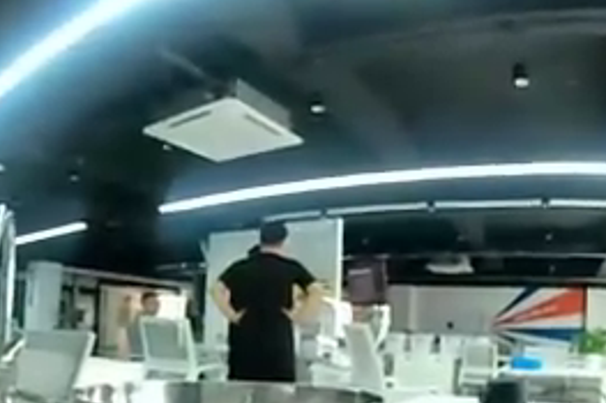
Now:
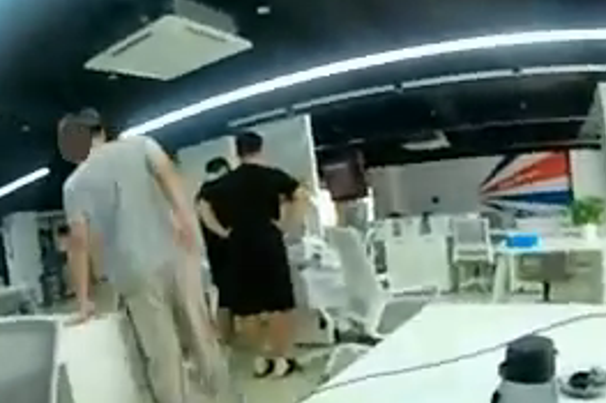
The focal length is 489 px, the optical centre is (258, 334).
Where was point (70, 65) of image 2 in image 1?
[130, 127]
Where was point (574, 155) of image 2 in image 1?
[591, 293]
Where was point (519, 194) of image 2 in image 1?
[533, 328]
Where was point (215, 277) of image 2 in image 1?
[230, 356]
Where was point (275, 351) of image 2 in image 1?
out of view
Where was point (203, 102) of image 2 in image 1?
[245, 190]
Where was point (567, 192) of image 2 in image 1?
[580, 329]
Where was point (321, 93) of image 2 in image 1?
[357, 201]
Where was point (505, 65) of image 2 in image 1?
[535, 195]
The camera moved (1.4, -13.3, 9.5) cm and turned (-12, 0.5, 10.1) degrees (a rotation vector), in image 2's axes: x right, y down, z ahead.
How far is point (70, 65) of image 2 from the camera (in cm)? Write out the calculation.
In image 1: (130, 127)
Lens distortion: too large to triangulate
Estimated depth ~ 302.4 cm
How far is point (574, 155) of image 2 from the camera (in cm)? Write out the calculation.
In image 1: (591, 293)
Lens distortion: too large to triangulate
Estimated depth ~ 386.0 cm
